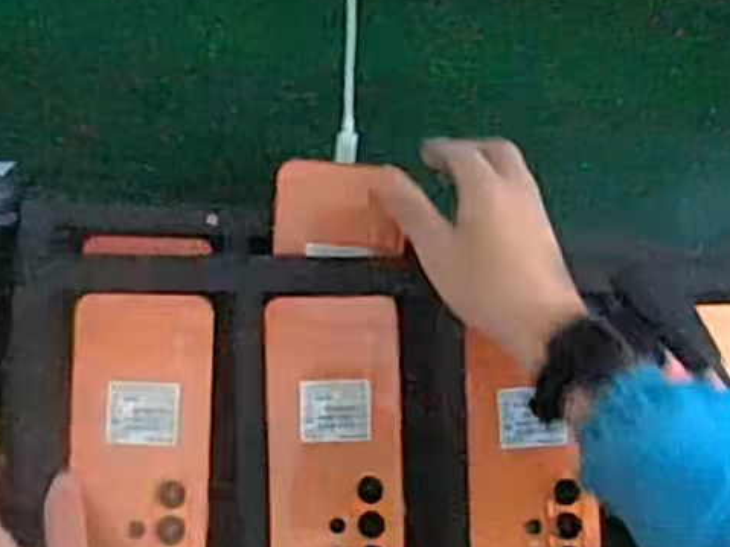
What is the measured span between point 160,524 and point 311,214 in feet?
0.649

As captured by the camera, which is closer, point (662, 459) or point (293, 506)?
point (662, 459)

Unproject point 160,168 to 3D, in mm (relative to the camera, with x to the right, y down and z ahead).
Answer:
(-122, -62, 608)

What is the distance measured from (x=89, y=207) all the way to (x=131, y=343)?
0.091 metres

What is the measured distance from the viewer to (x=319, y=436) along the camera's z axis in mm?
575

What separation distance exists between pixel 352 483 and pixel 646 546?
189 mm

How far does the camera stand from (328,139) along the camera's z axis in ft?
1.963

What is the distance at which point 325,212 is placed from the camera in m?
0.596

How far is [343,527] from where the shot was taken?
0.567 metres

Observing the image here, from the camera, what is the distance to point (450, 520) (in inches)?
22.61

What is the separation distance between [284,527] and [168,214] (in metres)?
0.198

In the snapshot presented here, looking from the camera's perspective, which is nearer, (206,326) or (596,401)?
(596,401)

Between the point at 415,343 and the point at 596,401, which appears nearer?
the point at 596,401

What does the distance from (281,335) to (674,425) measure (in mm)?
241

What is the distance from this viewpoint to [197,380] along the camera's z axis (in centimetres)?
57.2

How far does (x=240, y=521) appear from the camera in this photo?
1.865 ft

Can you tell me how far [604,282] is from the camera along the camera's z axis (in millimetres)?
661

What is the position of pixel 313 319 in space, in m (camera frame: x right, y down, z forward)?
(-0.030, 0.027, 0.580)

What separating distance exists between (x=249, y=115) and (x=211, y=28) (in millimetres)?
55

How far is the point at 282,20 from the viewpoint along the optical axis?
59.1cm

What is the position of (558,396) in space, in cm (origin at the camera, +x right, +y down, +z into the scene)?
(9.3, 5.9, 47.1)
